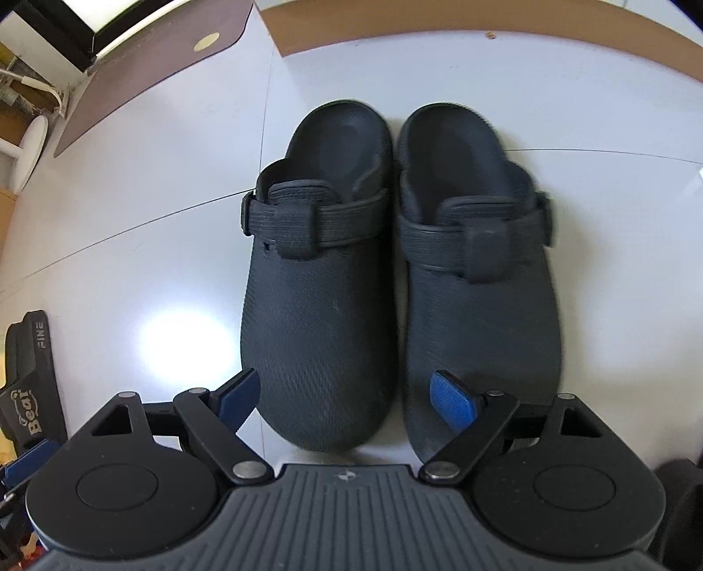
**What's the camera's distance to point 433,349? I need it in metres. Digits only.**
0.185

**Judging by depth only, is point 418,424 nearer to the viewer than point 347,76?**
yes

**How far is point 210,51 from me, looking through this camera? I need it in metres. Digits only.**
0.416

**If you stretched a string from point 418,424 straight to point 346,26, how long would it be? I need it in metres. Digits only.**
0.452

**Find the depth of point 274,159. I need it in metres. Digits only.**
0.320

